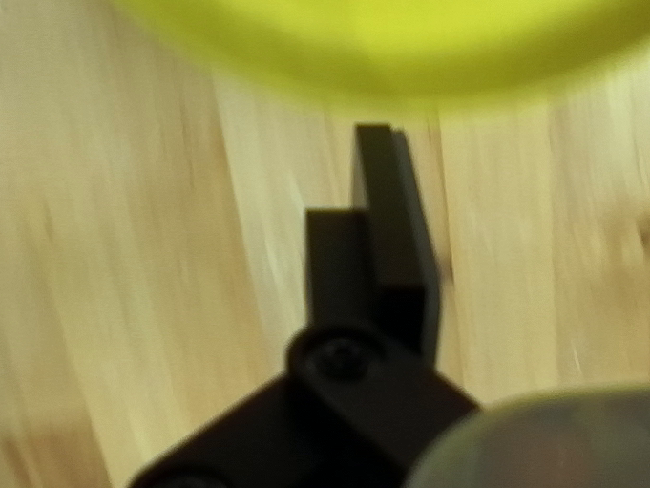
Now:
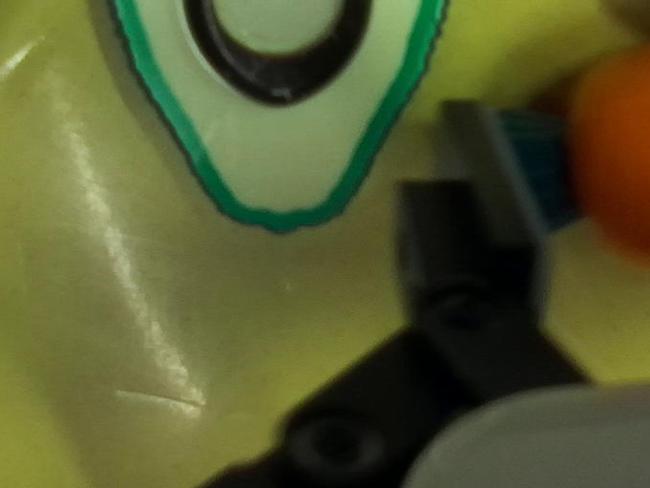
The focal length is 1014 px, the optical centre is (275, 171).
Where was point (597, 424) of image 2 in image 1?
on the gripper
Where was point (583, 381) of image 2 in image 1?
on the gripper
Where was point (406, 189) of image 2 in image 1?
on the gripper
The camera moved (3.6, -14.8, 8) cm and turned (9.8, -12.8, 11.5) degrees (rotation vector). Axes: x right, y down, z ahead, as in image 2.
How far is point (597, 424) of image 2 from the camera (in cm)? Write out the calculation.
Same point in image 1: it moves with the camera, so can't triangulate
Estimated depth ≈ 7.5 cm
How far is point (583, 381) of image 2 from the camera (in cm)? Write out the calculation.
Same point in image 1: it moves with the camera, so can't triangulate
Estimated depth ≈ 9.8 cm
